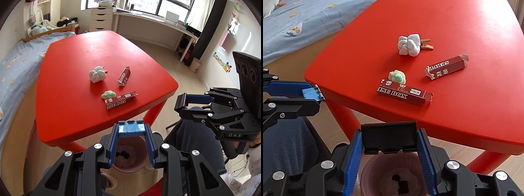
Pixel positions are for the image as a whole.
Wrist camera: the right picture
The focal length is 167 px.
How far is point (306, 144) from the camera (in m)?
0.324
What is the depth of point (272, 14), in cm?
110.4
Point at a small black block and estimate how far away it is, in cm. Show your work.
Location: (388, 137)
Edge pixels: (388, 123), (389, 153)
Span in pixels = √((389 − 388)² + (153 − 123)²) = 30 px
True span ≈ 2.3 cm
Distance = focal length × true span ÷ span in pixels = 167 × 2.3 ÷ 30 = 12.8 cm
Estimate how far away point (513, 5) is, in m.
1.015
